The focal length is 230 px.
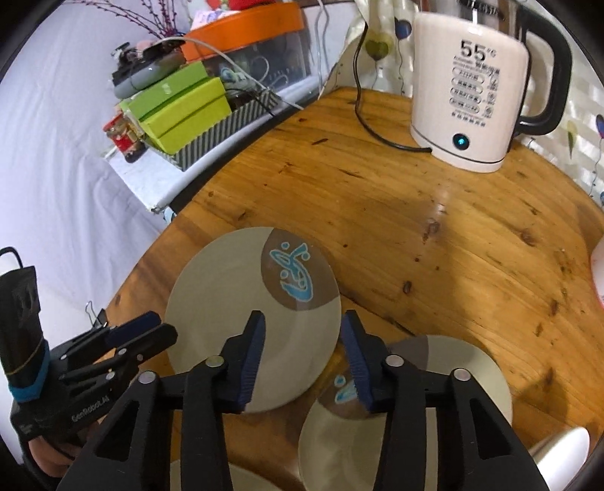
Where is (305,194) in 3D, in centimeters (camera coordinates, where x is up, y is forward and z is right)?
(6.5, 23.7, 0.4)

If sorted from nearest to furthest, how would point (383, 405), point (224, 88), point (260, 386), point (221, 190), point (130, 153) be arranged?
point (383, 405) → point (260, 386) → point (221, 190) → point (224, 88) → point (130, 153)

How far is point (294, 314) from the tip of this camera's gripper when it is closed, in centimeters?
3.7

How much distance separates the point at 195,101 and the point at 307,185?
268mm

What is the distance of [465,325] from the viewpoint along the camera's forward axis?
0.140m

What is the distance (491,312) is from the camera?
0.452ft

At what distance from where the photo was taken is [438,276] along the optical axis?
0.539ft

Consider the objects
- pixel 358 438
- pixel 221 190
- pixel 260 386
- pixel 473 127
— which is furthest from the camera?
pixel 221 190

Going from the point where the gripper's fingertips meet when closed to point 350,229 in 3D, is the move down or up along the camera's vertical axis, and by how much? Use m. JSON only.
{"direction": "up", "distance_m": 0.061}

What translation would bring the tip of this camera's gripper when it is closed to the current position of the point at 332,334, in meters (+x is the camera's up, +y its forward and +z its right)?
(-0.014, 0.015, 0.019)

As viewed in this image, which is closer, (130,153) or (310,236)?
(310,236)

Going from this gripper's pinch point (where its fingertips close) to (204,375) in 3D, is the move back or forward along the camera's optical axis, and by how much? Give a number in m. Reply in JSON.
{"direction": "back", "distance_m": 0.062}

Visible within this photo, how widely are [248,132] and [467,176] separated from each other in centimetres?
36.0

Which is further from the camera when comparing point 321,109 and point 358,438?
point 321,109

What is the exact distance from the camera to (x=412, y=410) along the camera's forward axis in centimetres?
5.2

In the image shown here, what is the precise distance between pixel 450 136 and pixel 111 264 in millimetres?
1299

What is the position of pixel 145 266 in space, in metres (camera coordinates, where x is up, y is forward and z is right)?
(-0.012, 0.244, -0.196)

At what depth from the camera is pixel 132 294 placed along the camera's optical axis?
0.227m

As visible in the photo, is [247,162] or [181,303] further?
[247,162]

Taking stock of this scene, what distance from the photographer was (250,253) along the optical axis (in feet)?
0.644

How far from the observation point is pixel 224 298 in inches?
7.35

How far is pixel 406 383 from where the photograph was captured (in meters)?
0.064

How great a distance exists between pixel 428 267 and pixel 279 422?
16.7 centimetres

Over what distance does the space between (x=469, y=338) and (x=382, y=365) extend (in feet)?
0.380

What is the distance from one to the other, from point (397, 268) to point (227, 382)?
15.2 cm

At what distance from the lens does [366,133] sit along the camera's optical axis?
275 mm

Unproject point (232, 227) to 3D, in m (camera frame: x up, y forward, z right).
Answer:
(0.031, 0.237, -0.073)
